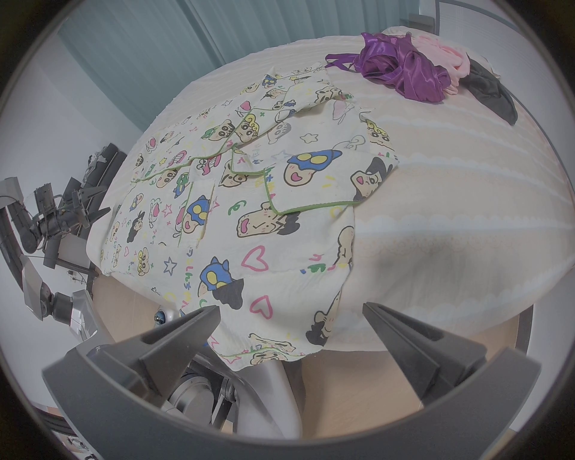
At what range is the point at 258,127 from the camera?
20.9 cm

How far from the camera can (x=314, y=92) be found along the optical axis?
18.8cm

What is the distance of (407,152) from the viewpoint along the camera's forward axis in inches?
5.46

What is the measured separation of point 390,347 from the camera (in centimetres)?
5.8

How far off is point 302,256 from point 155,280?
7.84 inches

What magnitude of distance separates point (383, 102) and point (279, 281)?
0.292 meters

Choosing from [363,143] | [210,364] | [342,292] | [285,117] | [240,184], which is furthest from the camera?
[210,364]

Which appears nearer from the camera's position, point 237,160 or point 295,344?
point 295,344

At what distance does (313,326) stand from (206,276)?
0.110m

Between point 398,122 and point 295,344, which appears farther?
point 398,122

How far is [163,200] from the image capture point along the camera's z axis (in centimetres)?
22.1

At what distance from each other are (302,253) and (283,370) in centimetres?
34.9

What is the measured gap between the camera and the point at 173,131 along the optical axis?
13.83 inches

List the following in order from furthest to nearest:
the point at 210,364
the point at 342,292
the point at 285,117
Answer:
the point at 210,364, the point at 285,117, the point at 342,292

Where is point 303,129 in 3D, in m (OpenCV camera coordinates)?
(0.021, -0.133, 0.185)

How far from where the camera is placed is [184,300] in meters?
0.145

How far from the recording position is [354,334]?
0.109m

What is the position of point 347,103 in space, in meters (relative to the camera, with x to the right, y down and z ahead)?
(0.081, -0.169, 0.166)

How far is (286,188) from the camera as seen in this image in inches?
5.52

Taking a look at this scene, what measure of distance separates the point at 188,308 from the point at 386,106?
374 mm

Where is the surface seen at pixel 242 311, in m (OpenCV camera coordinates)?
(-0.039, 0.071, 0.127)

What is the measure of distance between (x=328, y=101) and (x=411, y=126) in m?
0.120

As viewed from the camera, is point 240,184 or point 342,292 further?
point 240,184
